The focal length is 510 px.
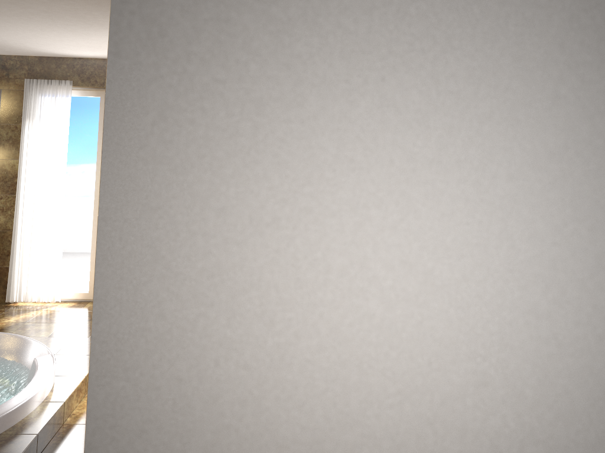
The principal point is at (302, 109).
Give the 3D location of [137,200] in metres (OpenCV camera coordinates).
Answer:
(-0.48, 0.27, 1.49)

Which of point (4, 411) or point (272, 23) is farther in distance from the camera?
point (4, 411)

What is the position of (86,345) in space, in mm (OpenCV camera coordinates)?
(-1605, 1758, 3795)

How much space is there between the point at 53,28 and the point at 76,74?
1421mm

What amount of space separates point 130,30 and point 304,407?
3.98 feet

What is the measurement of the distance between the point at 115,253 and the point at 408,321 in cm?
88

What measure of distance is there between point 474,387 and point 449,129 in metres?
0.76

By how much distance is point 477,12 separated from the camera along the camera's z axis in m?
1.58

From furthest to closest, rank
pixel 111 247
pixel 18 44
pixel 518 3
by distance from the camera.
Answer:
pixel 18 44, pixel 518 3, pixel 111 247

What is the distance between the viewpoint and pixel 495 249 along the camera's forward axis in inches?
60.3

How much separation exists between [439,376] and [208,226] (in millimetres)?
807

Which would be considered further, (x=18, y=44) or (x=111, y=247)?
(x=18, y=44)

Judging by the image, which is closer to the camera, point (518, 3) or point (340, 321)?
point (340, 321)

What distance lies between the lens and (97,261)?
147 cm

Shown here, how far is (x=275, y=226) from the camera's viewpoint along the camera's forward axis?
1504 millimetres

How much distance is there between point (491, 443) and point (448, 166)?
0.81 m

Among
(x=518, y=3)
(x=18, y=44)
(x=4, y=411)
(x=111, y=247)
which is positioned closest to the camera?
(x=111, y=247)

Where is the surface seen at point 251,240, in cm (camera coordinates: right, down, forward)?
(-15, 39, 150)

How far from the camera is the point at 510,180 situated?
61.0 inches

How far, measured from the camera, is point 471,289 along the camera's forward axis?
1520mm

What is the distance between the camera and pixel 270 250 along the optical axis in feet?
4.92

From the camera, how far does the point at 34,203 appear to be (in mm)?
5123

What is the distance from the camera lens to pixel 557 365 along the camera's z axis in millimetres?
1516
